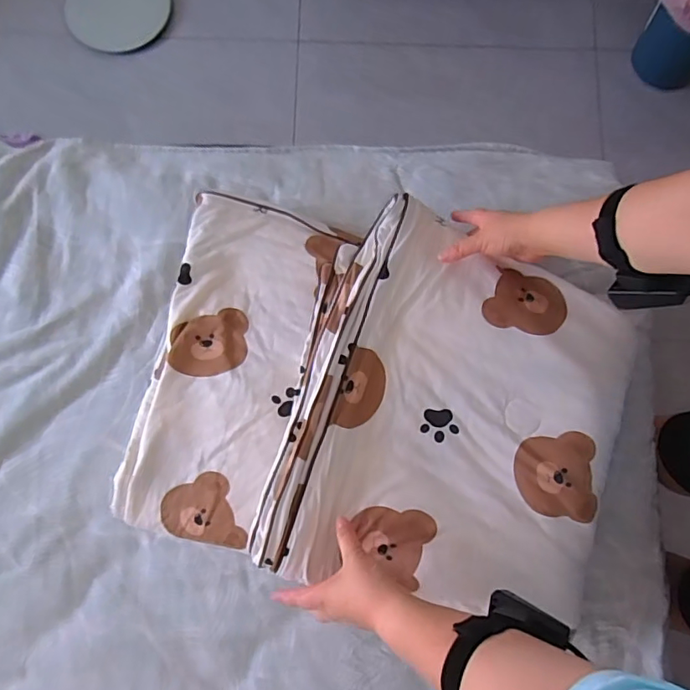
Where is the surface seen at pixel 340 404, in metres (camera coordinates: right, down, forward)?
(-0.004, 0.070, 0.611)

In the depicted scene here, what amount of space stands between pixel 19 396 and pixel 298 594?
0.492 metres

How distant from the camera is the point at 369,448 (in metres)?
0.613

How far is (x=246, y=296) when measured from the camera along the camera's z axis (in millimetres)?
726

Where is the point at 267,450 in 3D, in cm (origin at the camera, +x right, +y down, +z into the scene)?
(-9.8, 13.7, 68.0)

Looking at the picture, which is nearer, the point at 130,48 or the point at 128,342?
the point at 128,342

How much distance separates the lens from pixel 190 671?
0.691 meters

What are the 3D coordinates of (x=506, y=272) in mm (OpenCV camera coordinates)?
(210, -93, 664)

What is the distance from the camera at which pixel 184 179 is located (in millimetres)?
819

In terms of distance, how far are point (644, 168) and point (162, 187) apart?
132.0 centimetres

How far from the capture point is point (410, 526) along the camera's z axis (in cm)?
58.8

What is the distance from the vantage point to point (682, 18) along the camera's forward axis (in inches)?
45.49

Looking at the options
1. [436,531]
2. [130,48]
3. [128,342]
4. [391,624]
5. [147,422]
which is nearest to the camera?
[391,624]

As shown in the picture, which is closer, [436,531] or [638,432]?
[436,531]

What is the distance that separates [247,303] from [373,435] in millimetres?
256

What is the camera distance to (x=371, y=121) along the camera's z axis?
61.58 inches

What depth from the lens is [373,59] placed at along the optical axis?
59.19 inches

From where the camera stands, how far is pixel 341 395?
612mm

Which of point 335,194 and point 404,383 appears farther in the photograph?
point 335,194

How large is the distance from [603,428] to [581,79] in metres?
1.260

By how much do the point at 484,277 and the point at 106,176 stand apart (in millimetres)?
587

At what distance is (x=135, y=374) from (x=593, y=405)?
2.026 feet

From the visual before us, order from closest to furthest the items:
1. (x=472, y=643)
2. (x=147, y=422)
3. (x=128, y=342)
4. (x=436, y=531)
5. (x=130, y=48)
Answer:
(x=472, y=643) < (x=436, y=531) < (x=147, y=422) < (x=128, y=342) < (x=130, y=48)
